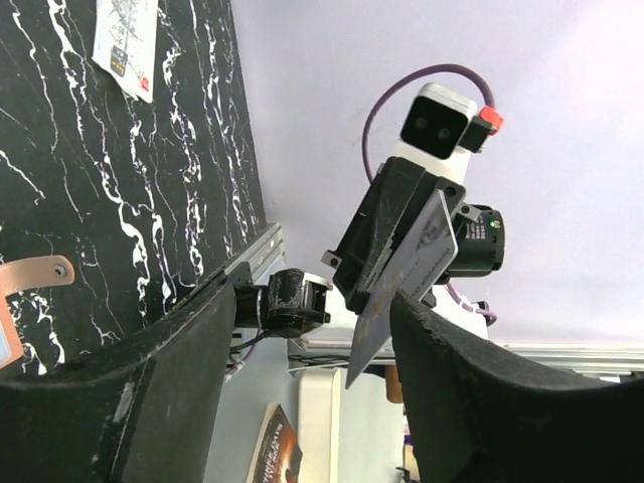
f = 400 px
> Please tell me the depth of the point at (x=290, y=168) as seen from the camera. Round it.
approximately 0.77 m
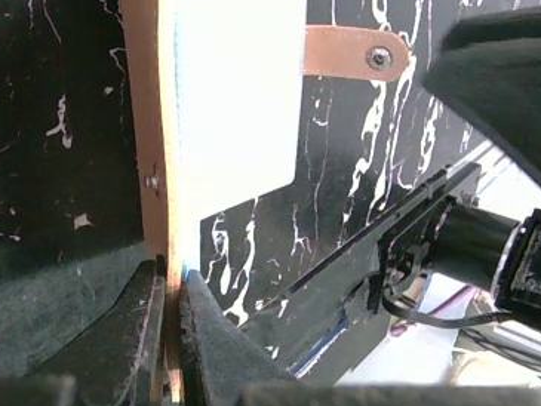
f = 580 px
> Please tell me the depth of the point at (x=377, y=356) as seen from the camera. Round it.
approximately 0.52 m
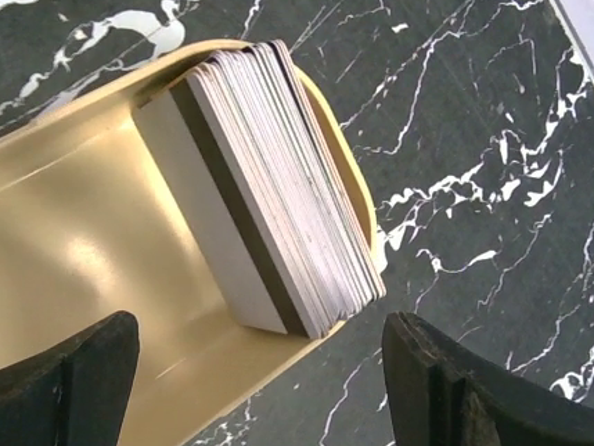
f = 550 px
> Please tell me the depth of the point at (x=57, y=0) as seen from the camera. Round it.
approximately 0.18 m
